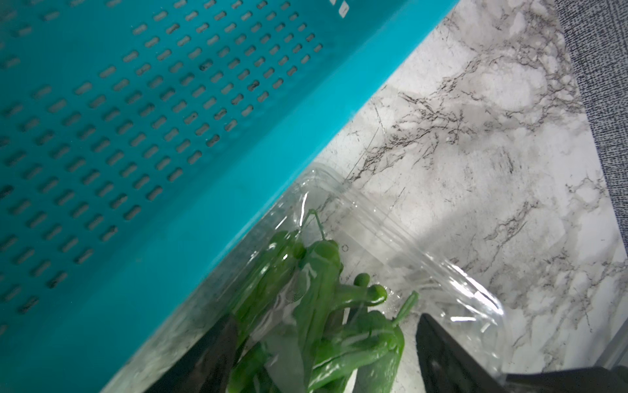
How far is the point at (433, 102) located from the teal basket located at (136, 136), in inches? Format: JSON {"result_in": 8.9}
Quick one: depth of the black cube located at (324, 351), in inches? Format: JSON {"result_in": null}
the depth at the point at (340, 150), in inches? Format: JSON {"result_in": 6.4}
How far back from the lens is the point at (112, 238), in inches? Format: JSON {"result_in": 4.6}
